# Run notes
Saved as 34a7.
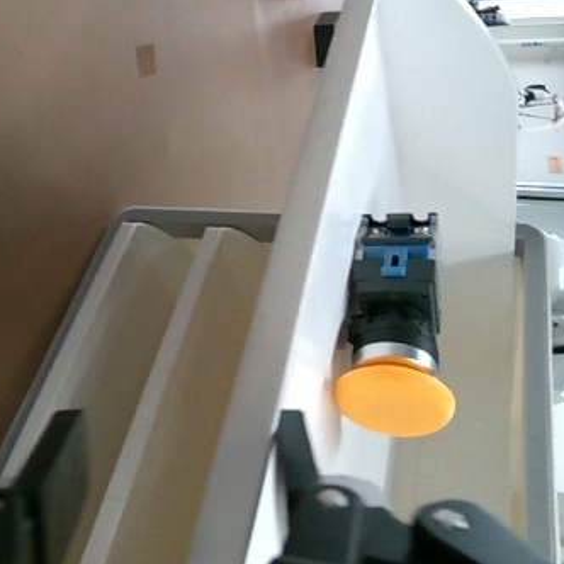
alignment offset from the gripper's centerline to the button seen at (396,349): 7.1 centimeters right; 0.2 centimeters up
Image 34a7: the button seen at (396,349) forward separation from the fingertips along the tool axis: 6.8 centimeters
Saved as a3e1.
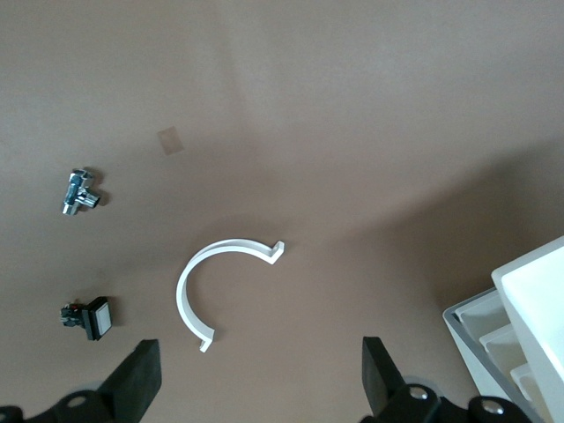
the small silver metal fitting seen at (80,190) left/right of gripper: left
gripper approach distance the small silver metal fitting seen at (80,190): 25.8 centimeters
